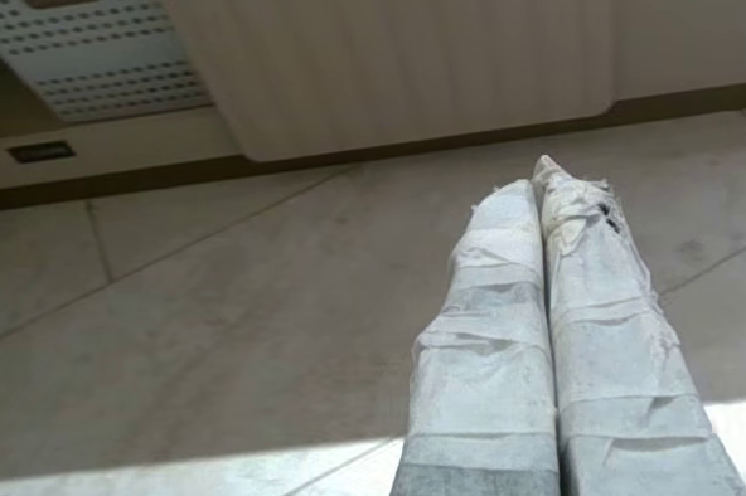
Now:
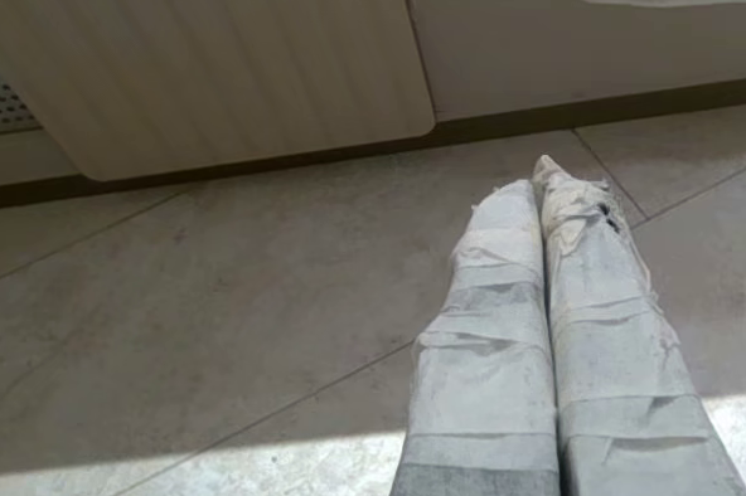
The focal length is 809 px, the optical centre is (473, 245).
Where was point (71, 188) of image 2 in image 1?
[221, 169]
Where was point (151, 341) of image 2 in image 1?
[328, 325]
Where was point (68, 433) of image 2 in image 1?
[252, 418]
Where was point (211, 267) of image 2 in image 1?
[380, 249]
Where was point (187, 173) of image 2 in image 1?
[342, 154]
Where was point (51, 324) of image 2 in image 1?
[217, 307]
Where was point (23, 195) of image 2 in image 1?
[172, 177]
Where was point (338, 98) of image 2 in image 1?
[521, 76]
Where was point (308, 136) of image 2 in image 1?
[481, 115]
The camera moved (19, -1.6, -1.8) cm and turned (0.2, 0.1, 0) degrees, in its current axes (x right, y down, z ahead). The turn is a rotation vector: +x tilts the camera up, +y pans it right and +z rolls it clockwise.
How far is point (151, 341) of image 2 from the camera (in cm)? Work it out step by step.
Same point in image 1: (328, 325)
Lens distortion: small
With the camera's turn undone = (328, 325) rotated by (-0.2, -0.1, 0) degrees = (326, 328)
Parallax in x = 326 - 151 = 175 px
Pixels from centre = 326 - 473 = -147 px
Depth = (focal length * move right - pixels from centre * move ahead) / parallax = (809 * 19 - (-147) * (-1.8)) / 175 = (15371 - 264.6) / 175 = 15106.4 / 175 = 86.3 cm
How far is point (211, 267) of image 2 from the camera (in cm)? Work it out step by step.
Same point in image 1: (380, 249)
Lens distortion: small
With the camera's turn undone = (380, 249) rotated by (-0.2, -0.1, 0) degrees = (379, 252)
Parallax in x = 379 - 211 = 168 px
Pixels from centre = 379 - 473 = -94 px
Depth = (focal length * move right - pixels from centre * move ahead) / parallax = (809 * 19 - (-94) * (-1.8)) / 168 = (15371 - 169.2) / 168 = 15201.8 / 168 = 90.5 cm
